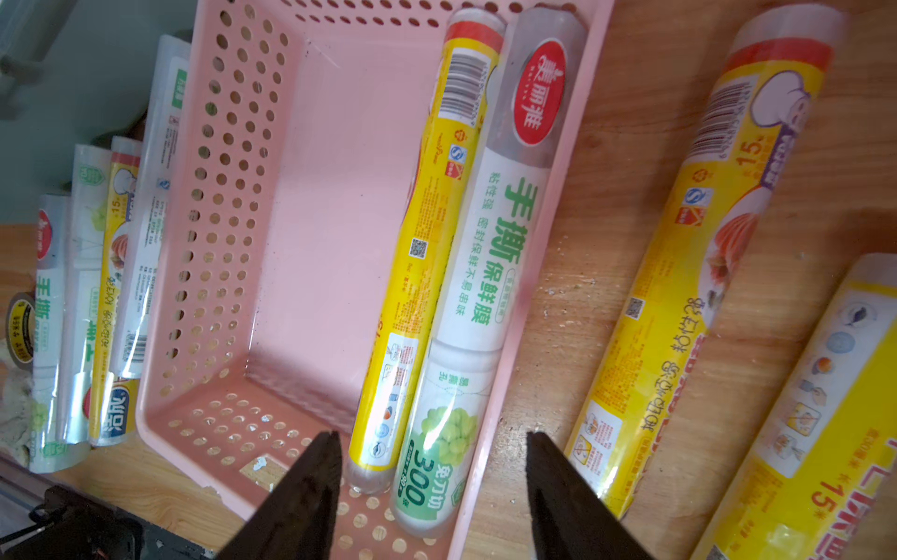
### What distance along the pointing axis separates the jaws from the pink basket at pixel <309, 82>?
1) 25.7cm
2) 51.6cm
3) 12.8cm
1) 25.7cm

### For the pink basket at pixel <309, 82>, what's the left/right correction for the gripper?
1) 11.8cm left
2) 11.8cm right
1) 11.8cm left

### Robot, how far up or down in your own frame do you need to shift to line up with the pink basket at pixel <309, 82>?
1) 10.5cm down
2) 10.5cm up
2) 10.5cm up

